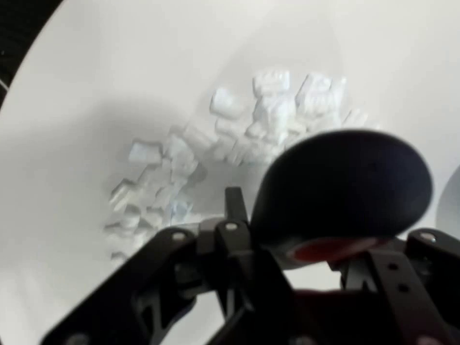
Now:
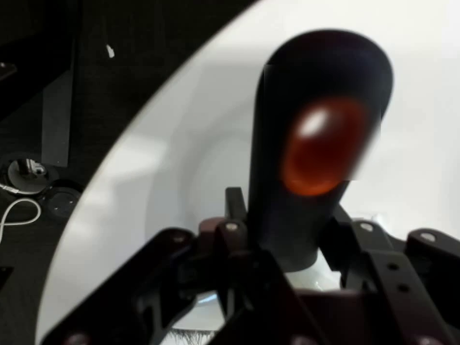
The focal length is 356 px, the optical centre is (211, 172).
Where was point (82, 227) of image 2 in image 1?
out of view
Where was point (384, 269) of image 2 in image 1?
on the gripper
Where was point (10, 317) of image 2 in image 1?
out of view
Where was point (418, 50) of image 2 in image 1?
out of view
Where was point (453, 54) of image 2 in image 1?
out of view
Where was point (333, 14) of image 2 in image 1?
out of view
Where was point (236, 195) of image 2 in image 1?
on the gripper
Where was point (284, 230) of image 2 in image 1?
moved
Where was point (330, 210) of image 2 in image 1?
on the gripper
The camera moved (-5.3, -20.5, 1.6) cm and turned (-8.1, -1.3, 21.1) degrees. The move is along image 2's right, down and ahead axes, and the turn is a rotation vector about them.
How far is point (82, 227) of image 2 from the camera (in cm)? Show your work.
In image 1: out of view, so can't triangulate
Depth by eye: about 26.4 cm
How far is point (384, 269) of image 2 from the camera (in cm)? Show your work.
In image 1: it moves with the camera, so can't triangulate
Depth by eye: about 9.6 cm
